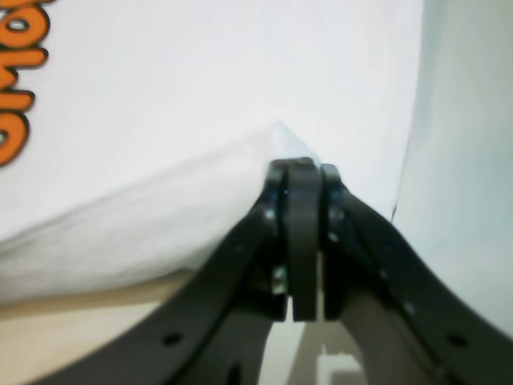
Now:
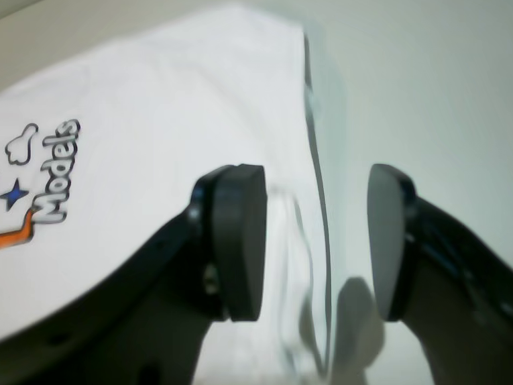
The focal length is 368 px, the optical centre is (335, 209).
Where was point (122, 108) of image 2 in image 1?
out of view
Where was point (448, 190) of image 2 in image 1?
out of view
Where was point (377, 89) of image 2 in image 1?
out of view
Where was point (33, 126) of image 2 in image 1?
out of view
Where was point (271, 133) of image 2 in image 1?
out of view
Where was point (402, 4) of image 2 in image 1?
out of view
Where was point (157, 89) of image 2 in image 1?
out of view
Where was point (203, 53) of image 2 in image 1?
out of view
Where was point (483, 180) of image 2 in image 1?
out of view
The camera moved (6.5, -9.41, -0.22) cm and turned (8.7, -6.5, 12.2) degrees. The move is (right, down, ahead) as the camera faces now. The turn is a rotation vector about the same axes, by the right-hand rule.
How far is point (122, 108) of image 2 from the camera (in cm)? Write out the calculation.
In image 1: out of view, so can't triangulate
Depth by eye ≈ 31.0 cm
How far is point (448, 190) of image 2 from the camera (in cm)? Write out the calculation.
In image 1: out of view, so can't triangulate
Depth by eye ≈ 21.4 cm
